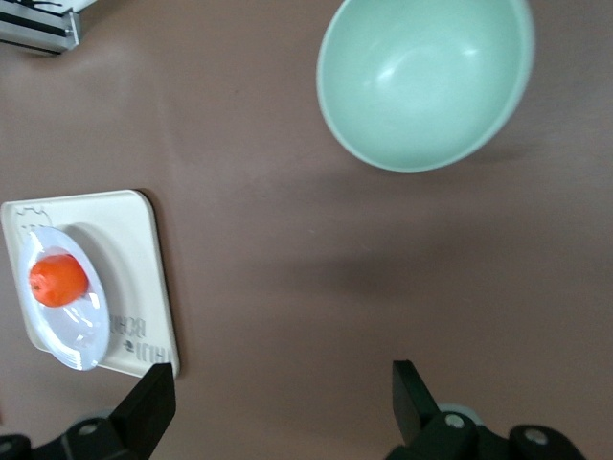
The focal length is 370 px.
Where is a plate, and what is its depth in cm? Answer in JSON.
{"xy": [73, 330], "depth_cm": 61.0}
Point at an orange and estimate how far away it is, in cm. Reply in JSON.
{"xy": [58, 280], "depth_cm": 51.6}
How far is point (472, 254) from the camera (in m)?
0.295
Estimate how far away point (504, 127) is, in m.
0.269
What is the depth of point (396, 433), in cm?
35.9
